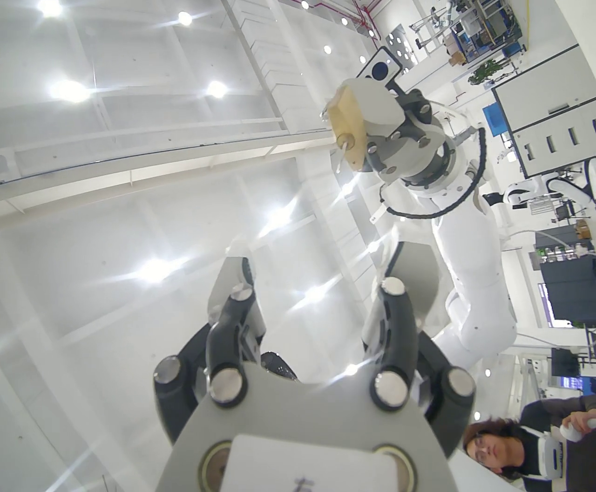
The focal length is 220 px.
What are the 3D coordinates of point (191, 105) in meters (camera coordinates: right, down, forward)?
(-1.454, -1.659, 2.847)

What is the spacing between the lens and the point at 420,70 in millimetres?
4244

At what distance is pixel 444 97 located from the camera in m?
4.58

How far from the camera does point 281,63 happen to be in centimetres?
381.4

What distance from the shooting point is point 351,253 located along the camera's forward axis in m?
3.94

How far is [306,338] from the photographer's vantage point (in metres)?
3.23

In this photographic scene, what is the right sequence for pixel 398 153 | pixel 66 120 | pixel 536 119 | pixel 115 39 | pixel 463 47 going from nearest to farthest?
pixel 398 153, pixel 536 119, pixel 66 120, pixel 115 39, pixel 463 47

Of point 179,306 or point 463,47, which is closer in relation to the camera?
point 179,306

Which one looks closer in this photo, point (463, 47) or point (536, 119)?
point (536, 119)

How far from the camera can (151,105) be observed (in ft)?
8.33

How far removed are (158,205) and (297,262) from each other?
1.97m

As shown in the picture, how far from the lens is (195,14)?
9.918ft

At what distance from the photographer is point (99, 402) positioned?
1.75m

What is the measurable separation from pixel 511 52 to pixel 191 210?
5227 millimetres

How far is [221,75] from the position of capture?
3.21 m

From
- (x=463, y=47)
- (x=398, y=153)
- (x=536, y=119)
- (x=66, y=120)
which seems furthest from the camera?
(x=463, y=47)

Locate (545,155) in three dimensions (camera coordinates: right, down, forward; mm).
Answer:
(1466, -466, 1268)

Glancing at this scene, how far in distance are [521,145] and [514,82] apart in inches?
15.09

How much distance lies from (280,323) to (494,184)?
4833 mm

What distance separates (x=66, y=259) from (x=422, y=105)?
9.099 ft

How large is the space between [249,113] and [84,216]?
2.55 m

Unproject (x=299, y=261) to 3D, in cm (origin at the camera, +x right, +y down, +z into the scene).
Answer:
(-3.9, 43.5, 342.4)

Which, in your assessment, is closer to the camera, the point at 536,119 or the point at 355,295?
the point at 536,119
